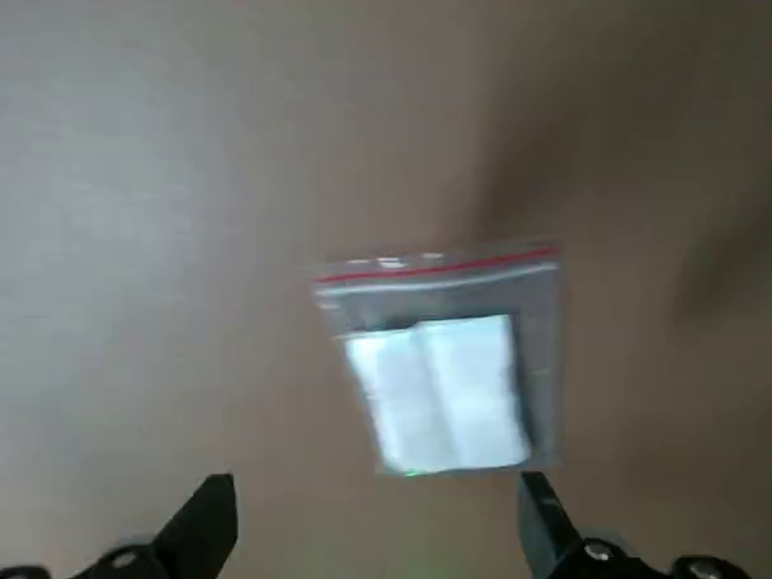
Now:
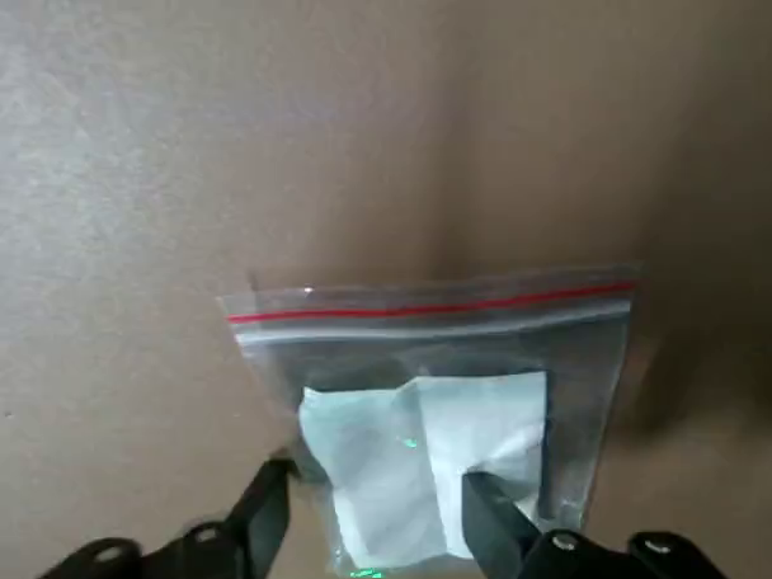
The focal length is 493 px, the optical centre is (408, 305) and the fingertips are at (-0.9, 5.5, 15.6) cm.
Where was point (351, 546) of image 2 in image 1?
[395, 451]
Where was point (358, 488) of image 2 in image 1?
[393, 403]
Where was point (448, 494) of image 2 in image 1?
[452, 410]
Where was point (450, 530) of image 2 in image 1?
[458, 442]
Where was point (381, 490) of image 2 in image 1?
[407, 406]
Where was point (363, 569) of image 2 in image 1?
[408, 471]
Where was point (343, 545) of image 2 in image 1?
[389, 450]
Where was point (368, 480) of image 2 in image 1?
[398, 398]
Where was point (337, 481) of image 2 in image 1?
[379, 398]
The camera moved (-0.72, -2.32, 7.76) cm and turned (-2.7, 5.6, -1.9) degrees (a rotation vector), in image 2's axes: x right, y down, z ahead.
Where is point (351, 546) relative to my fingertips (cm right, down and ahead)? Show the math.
Same point in image 1: (395, 451)
Lens distortion: small
Without the rotation = (395, 451) rotated by (2.7, -5.6, 1.9) degrees = (343, 426)
Parallax in y = 426 - 546 = -120 px
Pixels from centre = 426 - 305 = 121 px
Depth = (focal length * move down - pixels from centre * move ahead) / parallax = (493 * (-2.32) - 121 * 7.76) / (-120) = (-1143.76 - 938.96) / (-120) = -2082.72 / (-120) = 17.4 cm
Right of the camera = (x - centre x) * depth / focal length = (351 - 408) * 17.4 / 493 = -2.0 cm
Down from the camera = (y - centre y) * depth / focal length = (546 - 305) * 17.4 / 493 = 8.5 cm
From the fingertips = (right, down, depth) - fingertips = (-2.0, 8.5, 17.4) - (-0.9, 5.5, 15.6) = (-1.1, 3.0, 1.8) cm
Between the fingers? no
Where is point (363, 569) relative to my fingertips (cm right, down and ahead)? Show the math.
Same point in image 1: (408, 471)
Lens distortion: small
Without the rotation = (408, 471) rotated by (2.7, -5.6, 1.9) degrees = (355, 445)
Parallax in y = 445 - 569 = -124 px
Pixels from centre = 445 - 305 = 140 px
Depth = (focal length * move down - pixels from centre * move ahead) / parallax = (493 * (-2.32) - 140 * 7.76) / (-124) = (-1143.76 - 1086.4) / (-124) = -2230.16 / (-124) = 18.0 cm
Right of the camera = (x - centre x) * depth / focal length = (363 - 408) * 18.0 / 493 = -1.6 cm
Down from the camera = (y - centre y) * depth / focal length = (569 - 305) * 18.0 / 493 = 9.6 cm
From the fingertips = (right, down, depth) - fingertips = (-1.6, 9.6, 18.0) - (-0.9, 5.5, 15.6) = (-0.7, 4.1, 2.4) cm
Between the fingers? no
